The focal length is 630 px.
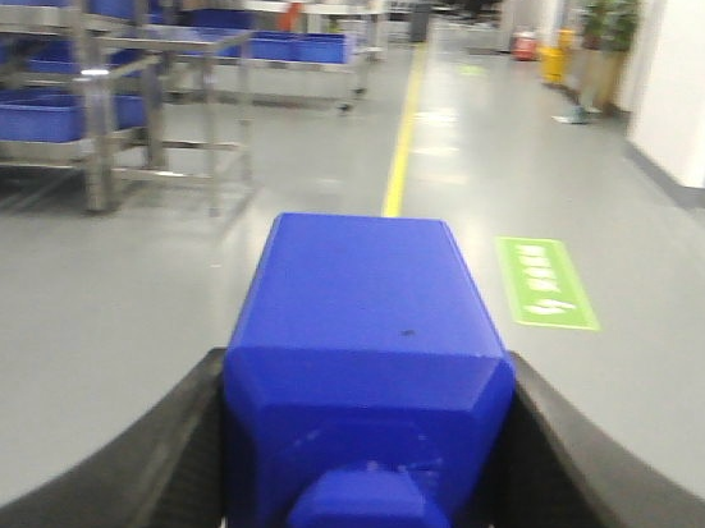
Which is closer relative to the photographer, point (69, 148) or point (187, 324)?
point (187, 324)

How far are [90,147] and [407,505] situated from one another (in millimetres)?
2975

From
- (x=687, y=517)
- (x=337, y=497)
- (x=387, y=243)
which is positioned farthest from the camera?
(x=387, y=243)

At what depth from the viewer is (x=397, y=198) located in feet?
10.454

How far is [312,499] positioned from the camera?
91 millimetres

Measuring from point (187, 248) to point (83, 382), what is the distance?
89.1cm

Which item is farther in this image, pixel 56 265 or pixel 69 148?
pixel 69 148

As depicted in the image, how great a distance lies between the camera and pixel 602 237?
9.220 feet

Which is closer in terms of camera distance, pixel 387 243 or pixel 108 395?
pixel 387 243

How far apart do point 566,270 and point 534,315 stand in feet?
1.371

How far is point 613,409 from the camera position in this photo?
5.694 ft

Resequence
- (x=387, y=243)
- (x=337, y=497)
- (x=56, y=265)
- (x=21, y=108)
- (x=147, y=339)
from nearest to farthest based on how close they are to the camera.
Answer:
(x=337, y=497) < (x=387, y=243) < (x=147, y=339) < (x=56, y=265) < (x=21, y=108)

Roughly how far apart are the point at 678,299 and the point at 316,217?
2449 millimetres

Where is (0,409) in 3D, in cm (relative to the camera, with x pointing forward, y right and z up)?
(168.8, -90.3, -37.4)

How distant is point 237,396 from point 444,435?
0.106ft

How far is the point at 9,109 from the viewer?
2.632m

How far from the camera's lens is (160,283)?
7.604 feet

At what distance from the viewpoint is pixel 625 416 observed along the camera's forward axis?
5.625 ft

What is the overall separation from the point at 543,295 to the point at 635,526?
2.328 metres

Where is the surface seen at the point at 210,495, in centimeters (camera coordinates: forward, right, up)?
(9.7, -2.1, -3.5)

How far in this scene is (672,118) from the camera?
131.42 inches

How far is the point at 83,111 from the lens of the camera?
275.5 cm

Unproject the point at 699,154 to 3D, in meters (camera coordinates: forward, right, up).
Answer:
(3.060, 1.688, 0.537)
